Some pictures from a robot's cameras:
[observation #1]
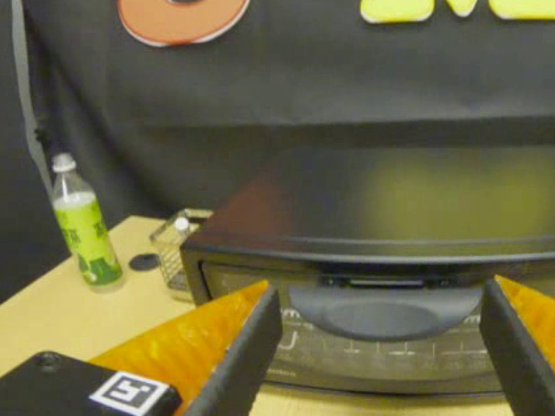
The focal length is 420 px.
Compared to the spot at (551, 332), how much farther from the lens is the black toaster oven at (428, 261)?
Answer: about 121 mm
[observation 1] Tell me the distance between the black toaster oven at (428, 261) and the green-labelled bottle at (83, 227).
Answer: about 418 mm
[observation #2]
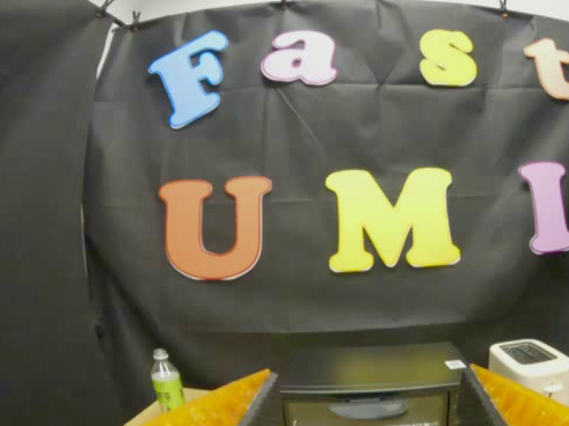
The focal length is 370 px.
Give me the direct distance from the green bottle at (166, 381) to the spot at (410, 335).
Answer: about 610 mm
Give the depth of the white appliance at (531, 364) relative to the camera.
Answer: about 520 mm
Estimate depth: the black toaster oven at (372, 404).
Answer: about 476 mm
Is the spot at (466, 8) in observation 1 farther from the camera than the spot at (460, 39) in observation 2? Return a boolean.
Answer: false
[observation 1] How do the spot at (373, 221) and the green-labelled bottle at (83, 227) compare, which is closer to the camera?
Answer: the spot at (373, 221)
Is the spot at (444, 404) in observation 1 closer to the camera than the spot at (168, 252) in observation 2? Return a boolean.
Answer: true
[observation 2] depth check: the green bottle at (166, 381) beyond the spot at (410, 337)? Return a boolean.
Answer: false
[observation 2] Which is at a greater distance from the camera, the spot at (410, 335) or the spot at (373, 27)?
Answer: the spot at (373, 27)
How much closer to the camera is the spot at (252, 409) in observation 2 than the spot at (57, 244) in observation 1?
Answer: 734 mm
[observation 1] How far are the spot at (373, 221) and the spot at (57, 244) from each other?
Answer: about 811 mm
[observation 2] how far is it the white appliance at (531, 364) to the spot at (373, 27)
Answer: about 1178 mm
